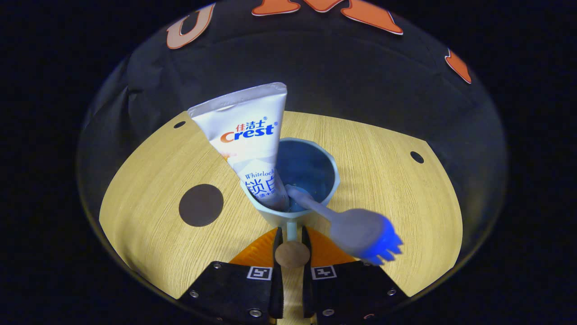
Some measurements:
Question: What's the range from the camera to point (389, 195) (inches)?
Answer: It's roughly 8.9 in from the lens.

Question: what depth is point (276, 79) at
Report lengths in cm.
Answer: The depth is 33.4 cm.

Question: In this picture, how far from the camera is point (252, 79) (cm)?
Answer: 34.2 cm, roughly.

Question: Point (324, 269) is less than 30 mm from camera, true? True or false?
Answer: false

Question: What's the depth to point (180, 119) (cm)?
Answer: Approximately 45.3 cm.

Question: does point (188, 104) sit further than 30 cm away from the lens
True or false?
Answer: true

